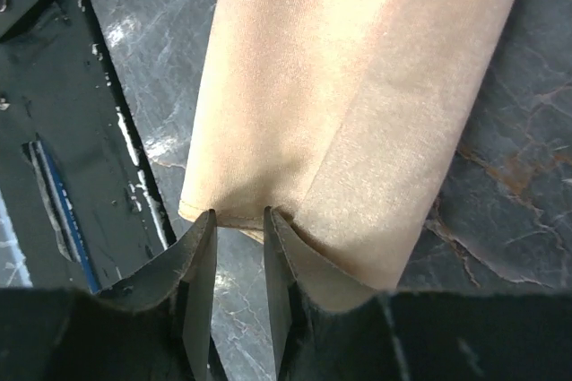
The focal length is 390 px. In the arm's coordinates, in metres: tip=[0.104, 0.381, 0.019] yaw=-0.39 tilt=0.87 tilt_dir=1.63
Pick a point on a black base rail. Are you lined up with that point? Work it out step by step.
Black base rail: pixel (60, 137)
Spot straight below the gripper: (243, 217)
Error right in the picture ~ -0.117 m
Error up in the picture ~ 0.029 m
Picture right, in the arm's axes = (cos(yaw), sin(yaw)) = (cos(-0.39), sin(-0.39)) = (0.925, -0.380)
Picture up, in the arm's axes = (-sin(yaw), cos(yaw)) = (0.380, 0.925)
Move = error right * picture right + error up * picture up = -0.117 * (0.925, -0.380) + 0.029 * (0.380, 0.925) = (-0.097, 0.071) m
Target = tip + move = (0.104, 0.381) + (-0.097, 0.071) = (0.007, 0.452) m
Length of the move = sqrt((-0.097)**2 + 0.071**2) = 0.120 m
Lined up (within 0.02 m)? 0.120 >= 0.02, so no
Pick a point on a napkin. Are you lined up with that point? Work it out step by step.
Napkin: pixel (341, 93)
Spot straight below the gripper: (243, 217)
Error right in the picture ~ 0.036 m
Error up in the picture ~ 0.046 m
Picture right, in the arm's axes = (cos(yaw), sin(yaw)) = (cos(-0.39), sin(-0.39)) = (0.925, -0.380)
Picture up, in the arm's axes = (-sin(yaw), cos(yaw)) = (0.380, 0.925)
Move = error right * picture right + error up * picture up = 0.036 * (0.925, -0.380) + 0.046 * (0.380, 0.925) = (0.051, 0.029) m
Target = tip + move = (0.104, 0.381) + (0.051, 0.029) = (0.155, 0.410) m
Length of the move = sqrt(0.051**2 + 0.029**2) = 0.059 m
Lined up (within 0.02 m)? 0.059 >= 0.02, so no
